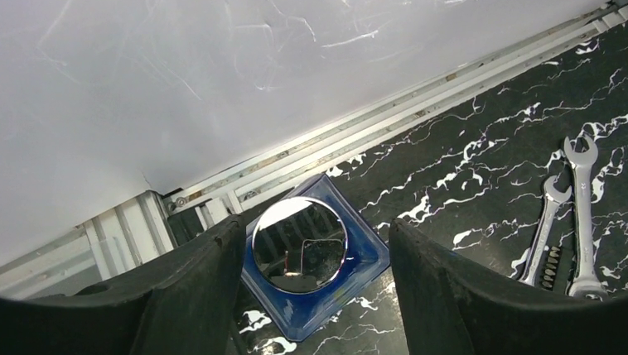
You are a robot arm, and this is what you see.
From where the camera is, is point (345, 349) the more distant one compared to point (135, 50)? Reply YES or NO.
YES
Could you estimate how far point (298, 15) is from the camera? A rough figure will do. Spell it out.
twenty-seven centimetres
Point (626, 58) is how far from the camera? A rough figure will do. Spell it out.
forty-eight centimetres
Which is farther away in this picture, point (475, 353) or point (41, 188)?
point (41, 188)
